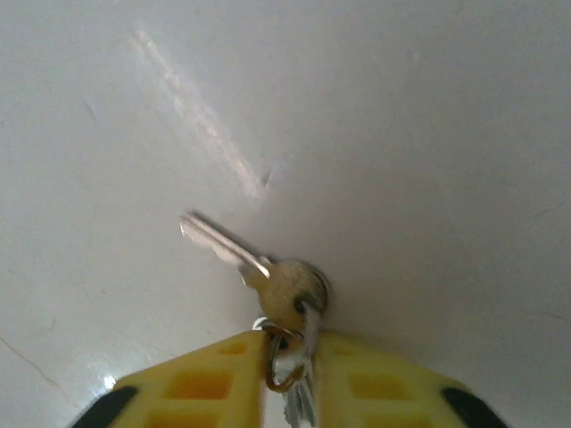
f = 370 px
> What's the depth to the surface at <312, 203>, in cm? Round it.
8 centimeters.
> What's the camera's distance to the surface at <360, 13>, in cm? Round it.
Looks like 6 centimeters.
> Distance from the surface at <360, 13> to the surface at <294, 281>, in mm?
My estimate is 56 millimeters.
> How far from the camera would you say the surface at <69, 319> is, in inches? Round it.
5 inches or so.
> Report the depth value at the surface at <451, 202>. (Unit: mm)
It's 71 millimeters away.
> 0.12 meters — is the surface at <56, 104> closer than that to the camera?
yes
